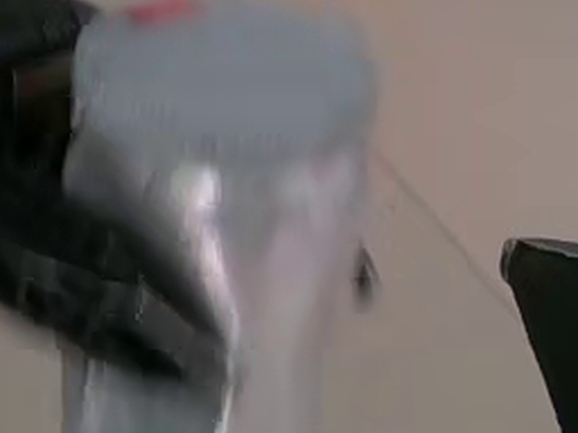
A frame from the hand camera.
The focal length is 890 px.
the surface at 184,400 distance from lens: 14 centimeters
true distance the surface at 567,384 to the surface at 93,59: 8 centimeters
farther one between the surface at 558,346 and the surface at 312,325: the surface at 312,325
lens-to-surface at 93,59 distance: 14 centimeters
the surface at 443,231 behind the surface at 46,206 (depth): 32 centimeters
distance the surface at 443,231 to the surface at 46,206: 34 centimeters
